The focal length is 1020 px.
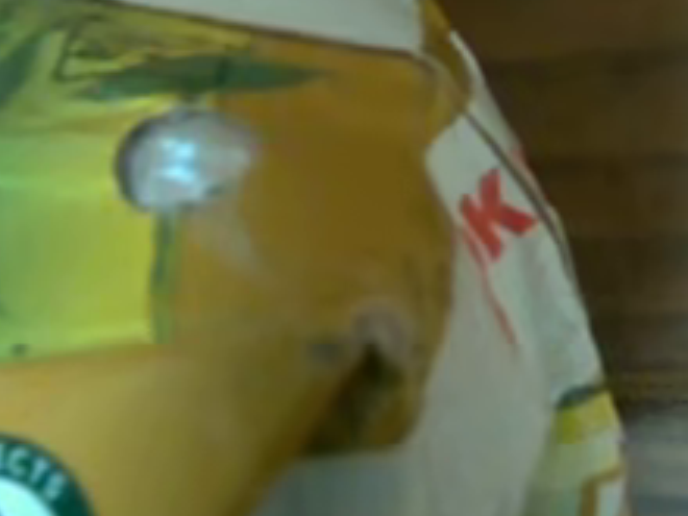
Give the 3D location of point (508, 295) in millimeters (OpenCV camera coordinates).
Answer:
(11, 2, 68)

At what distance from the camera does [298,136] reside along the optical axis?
0.203 feet

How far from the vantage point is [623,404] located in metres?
0.100

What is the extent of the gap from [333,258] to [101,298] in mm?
13

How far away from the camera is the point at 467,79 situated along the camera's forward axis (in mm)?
76

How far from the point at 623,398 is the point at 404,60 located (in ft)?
0.150

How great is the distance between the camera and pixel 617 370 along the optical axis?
0.098m

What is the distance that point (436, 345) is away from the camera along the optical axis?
60 mm

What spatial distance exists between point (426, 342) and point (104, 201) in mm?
20

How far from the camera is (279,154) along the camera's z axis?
0.060m

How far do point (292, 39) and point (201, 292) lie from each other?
0.84 inches

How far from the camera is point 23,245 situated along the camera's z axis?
0.059m

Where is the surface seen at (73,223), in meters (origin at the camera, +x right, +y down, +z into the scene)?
(-0.016, -0.002, 0.058)

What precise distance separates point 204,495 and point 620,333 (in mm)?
55

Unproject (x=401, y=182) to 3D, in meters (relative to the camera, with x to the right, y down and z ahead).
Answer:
(0.004, -0.005, 0.063)

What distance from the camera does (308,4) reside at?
0.072 m

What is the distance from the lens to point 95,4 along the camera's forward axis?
70mm
